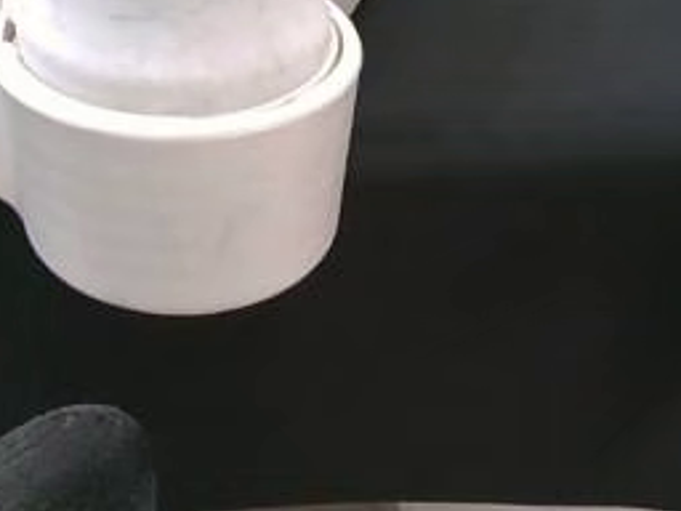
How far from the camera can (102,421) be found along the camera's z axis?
3.63 inches

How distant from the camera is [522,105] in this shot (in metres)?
0.276

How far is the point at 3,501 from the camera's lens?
75 mm

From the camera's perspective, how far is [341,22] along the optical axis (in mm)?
217

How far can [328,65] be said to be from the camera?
207 millimetres

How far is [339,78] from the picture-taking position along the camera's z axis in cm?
20.5
